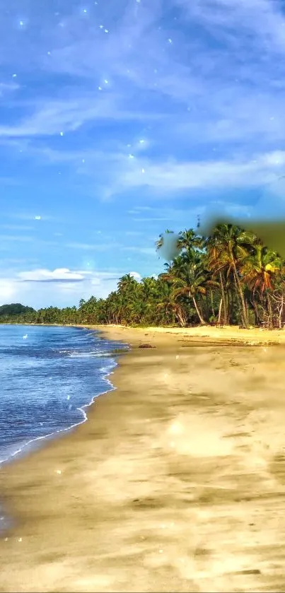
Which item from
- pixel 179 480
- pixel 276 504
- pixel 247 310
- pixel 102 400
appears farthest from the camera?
pixel 247 310

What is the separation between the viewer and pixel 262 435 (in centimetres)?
916

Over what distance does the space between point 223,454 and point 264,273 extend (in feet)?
175

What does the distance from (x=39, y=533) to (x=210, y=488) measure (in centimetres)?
226

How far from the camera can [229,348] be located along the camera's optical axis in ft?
119

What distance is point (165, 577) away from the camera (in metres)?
4.20

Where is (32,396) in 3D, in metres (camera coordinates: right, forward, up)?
(-3.61, 16.31, -3.28)

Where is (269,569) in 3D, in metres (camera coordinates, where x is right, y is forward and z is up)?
(1.08, 4.27, -2.34)

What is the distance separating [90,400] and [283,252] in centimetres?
959

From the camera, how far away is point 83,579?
4227 mm

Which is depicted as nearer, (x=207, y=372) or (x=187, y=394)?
(x=187, y=394)

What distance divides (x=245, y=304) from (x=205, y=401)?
58.1 metres

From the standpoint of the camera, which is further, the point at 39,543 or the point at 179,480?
the point at 179,480

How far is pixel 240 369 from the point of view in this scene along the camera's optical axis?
21.6 m

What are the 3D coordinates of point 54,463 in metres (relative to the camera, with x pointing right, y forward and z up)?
(-1.45, 8.16, -2.73)

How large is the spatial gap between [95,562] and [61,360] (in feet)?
93.1

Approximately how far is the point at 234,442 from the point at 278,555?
13.7ft

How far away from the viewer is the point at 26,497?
21.3ft

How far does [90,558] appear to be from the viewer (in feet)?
15.1

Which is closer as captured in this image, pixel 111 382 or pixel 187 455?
pixel 187 455

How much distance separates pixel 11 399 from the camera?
51.8 ft

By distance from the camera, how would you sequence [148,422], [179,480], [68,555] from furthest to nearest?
[148,422], [179,480], [68,555]

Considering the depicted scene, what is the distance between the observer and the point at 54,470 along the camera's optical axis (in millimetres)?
7715
